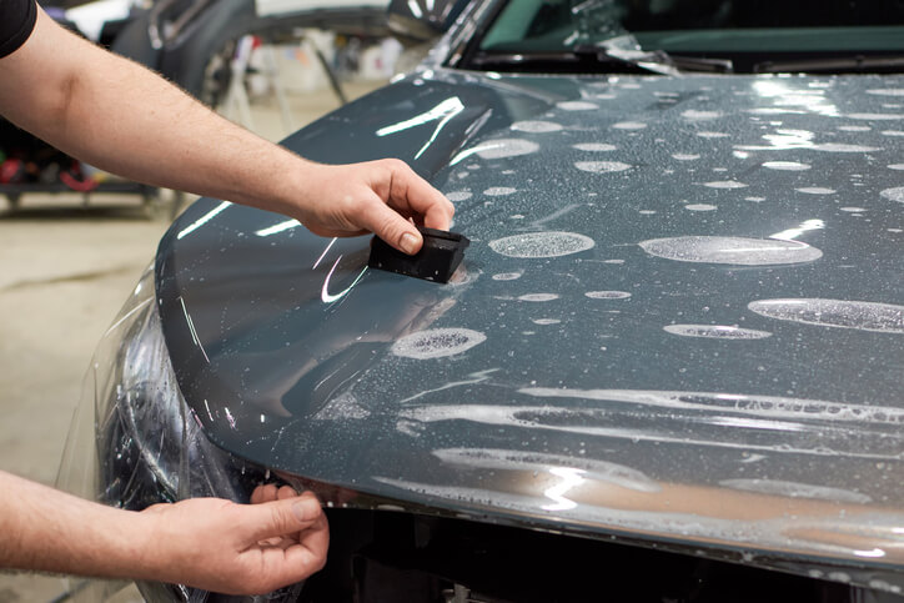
> What's the depth to the black applicator tool at 426,259?
(A) 184.7 cm
(B) 117.4 cm
(C) 74.7 cm
(B) 117.4 cm
> which is nearer, the foam bubble at 731,250 or the surface at 644,437
(A) the foam bubble at 731,250
(B) the surface at 644,437
(B) the surface at 644,437
> Which is the more distant of the surface at 762,69 and the surface at 848,405?
(A) the surface at 848,405
(B) the surface at 762,69
(B) the surface at 762,69
> Need depth of the surface at 704,391 from the camera.
(A) 58.4 cm
(B) 97.0 cm
(B) 97.0 cm
> Distance, the black applicator tool at 426,259 to the foam bubble at 731,250?
(A) 17.9 cm
(B) 26.6 cm
(B) 26.6 cm
> What's the length of the vector from the surface at 762,69 to the surface at 848,405?
(A) 79.1 cm
(B) 40.4 cm
(A) 79.1 cm
